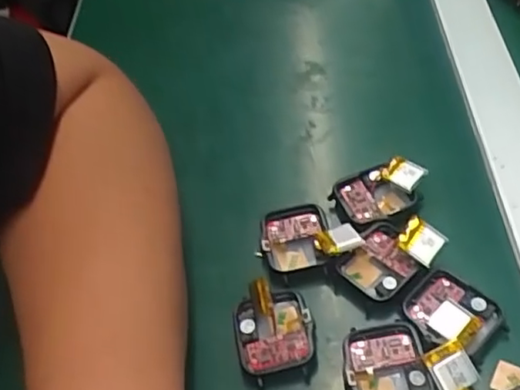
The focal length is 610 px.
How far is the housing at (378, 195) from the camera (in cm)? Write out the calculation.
Opposite edges: (347, 217), (414, 191)
Physical size ≈ 4.2 cm
Size in pixels = √((414 - 347)² + (217 - 191)²) = 72 px
Distance from the camera = focal length · physical size / size in pixels = 610 · 4.2 / 72 = 35.6 cm
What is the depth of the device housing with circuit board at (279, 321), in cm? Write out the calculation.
Opposite edges: (260, 278), (260, 376)
Physical size ≈ 4.9 cm
Size in pixels = 376 - 278 = 98 px
Distance from the camera = focal length · physical size / size in pixels = 610 · 4.9 / 98 = 30.5 cm
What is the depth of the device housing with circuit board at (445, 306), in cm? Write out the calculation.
Opposite edges: (416, 285), (486, 342)
Physical size ≈ 4.4 cm
Size in pixels = √((486 - 416)² + (342 - 285)²) = 90 px
Distance from the camera = focal length · physical size / size in pixels = 610 · 4.4 / 90 = 29.8 cm
